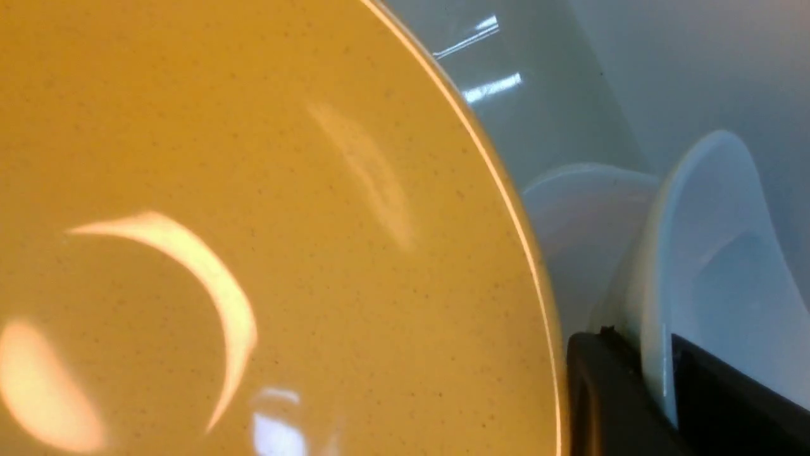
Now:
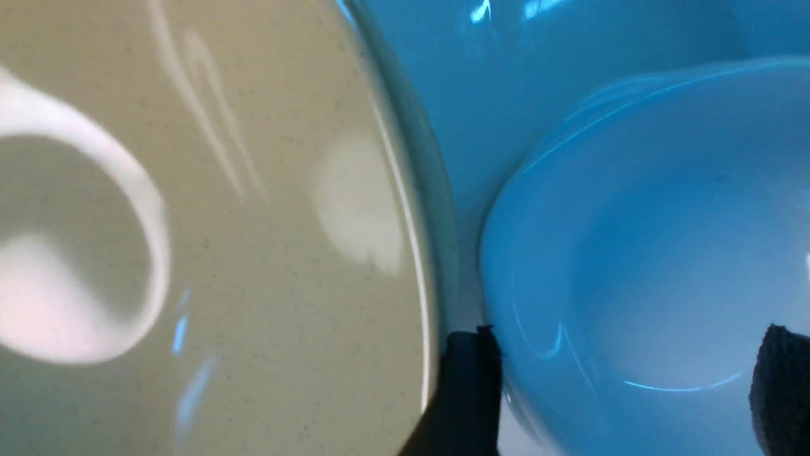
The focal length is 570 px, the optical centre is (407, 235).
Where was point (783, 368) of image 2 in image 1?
on the gripper
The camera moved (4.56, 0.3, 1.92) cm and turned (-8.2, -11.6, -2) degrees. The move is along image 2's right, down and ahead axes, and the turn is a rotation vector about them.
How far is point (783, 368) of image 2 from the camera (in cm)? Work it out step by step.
In image 1: it moves with the camera, so can't triangulate
Depth ≈ 10.1 cm
